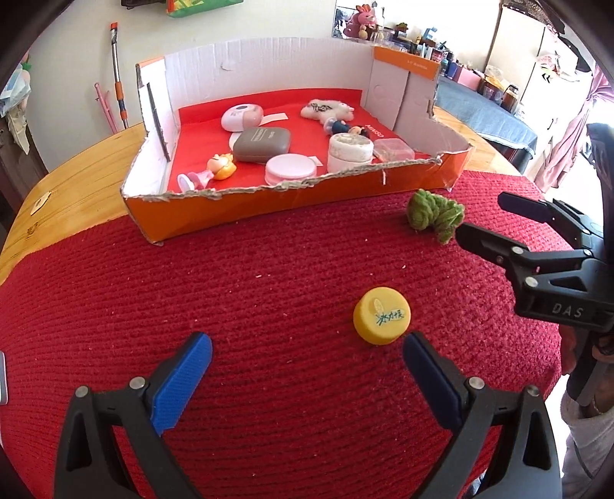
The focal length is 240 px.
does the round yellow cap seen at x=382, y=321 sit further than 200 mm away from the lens no
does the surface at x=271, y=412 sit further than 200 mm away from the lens no
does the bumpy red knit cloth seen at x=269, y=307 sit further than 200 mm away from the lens no
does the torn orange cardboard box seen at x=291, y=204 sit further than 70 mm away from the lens yes
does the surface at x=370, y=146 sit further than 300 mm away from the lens no
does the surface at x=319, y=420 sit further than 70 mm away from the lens yes
